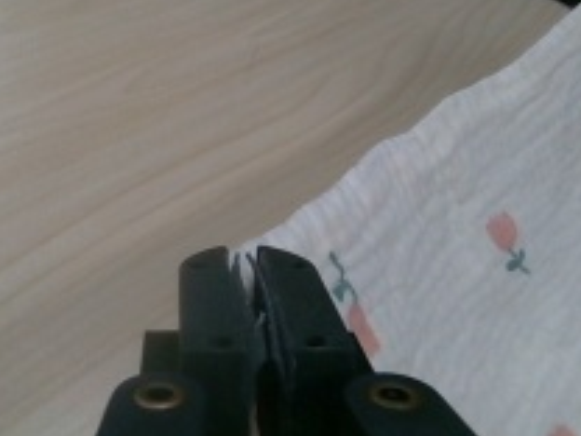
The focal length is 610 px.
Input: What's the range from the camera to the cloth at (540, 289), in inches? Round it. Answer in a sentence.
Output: The z-distance from the camera to the cloth at (540, 289) is 10in.
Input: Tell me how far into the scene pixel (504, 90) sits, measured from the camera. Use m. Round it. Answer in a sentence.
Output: From the lens, pixel (504, 90) is about 0.25m away.
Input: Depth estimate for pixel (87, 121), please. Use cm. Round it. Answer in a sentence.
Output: Pixel (87, 121) has a depth from the camera of 26cm.
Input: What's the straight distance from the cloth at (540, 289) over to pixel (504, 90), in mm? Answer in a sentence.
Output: The distance separating the cloth at (540, 289) and pixel (504, 90) is roughly 76mm.
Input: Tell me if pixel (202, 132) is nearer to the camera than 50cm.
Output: yes
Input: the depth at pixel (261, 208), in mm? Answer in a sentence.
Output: Pixel (261, 208) lies at roughly 254mm from the camera.
